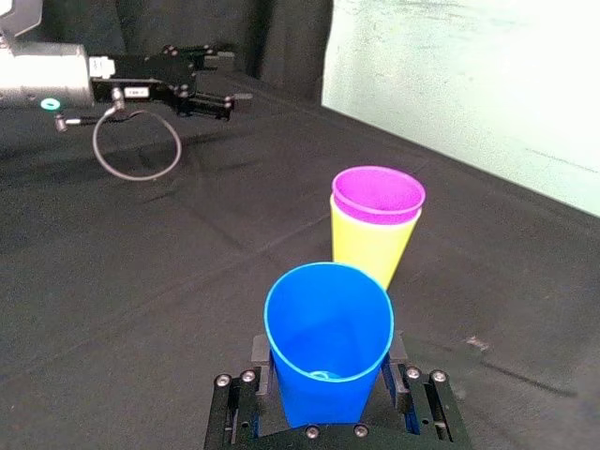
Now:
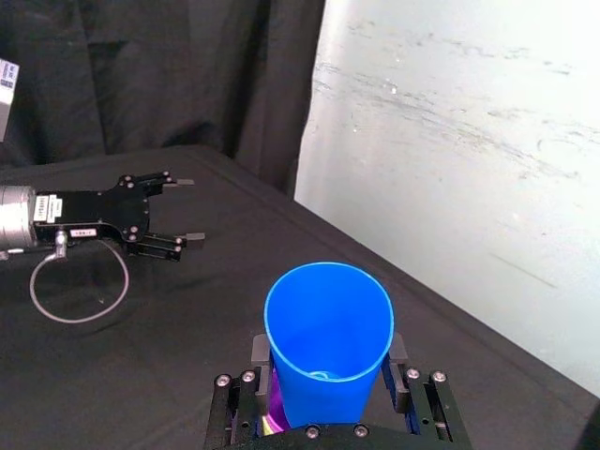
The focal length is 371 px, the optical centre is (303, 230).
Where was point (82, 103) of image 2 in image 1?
[107, 24]
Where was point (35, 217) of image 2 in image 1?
[91, 74]
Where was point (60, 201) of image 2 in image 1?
[112, 61]
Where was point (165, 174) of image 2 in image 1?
[205, 47]
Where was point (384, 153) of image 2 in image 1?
[411, 61]
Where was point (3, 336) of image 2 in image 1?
[71, 203]
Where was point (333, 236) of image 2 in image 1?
[367, 130]
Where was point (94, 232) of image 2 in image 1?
[146, 93]
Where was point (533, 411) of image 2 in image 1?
[583, 247]
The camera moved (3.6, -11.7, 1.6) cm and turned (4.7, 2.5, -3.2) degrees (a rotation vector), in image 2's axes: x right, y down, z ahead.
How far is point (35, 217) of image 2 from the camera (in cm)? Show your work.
Same point in image 1: (91, 74)
Lens distortion: small
With the camera's turn undone = (91, 74) rotated by (-4.7, -2.5, 3.2) degrees = (84, 93)
Disparity in y = 93 - 217 = -124 px
Pixels from centre = 93 - 230 = -137 px
Depth = (focal length * move down - pixels from centre * move ahead) / disparity = (371 * (-11.7) - (-137) * 1.6) / (-124) = (-4340.7 - (-219.2)) / (-124) = -4121.5 / (-124) = 33.2 cm
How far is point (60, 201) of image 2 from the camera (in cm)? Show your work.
Same point in image 1: (112, 61)
Lens distortion: small
With the camera's turn undone = (112, 61) rotated by (-4.7, -2.5, 3.2) degrees = (107, 83)
Disparity in y = 83 - 201 = -118 px
Pixels from centre = 83 - 230 = -147 px
Depth = (focal length * move down - pixels from centre * move ahead) / disparity = (371 * (-11.7) - (-147) * 1.6) / (-118) = (-4340.7 - (-235.2)) / (-118) = -4105.5 / (-118) = 34.8 cm
